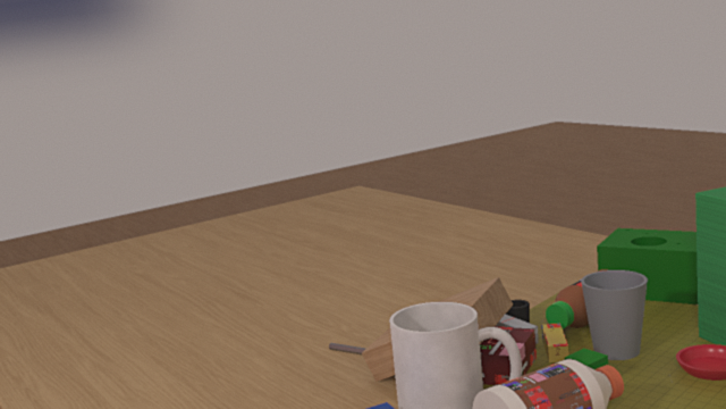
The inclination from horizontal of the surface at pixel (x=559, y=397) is 51 deg.
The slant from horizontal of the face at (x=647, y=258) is 90 deg.
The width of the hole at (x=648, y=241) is 4.4 cm.
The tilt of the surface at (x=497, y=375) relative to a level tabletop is 90 deg.
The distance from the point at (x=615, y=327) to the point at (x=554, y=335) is 7.1 cm.
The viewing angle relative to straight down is 78 deg.
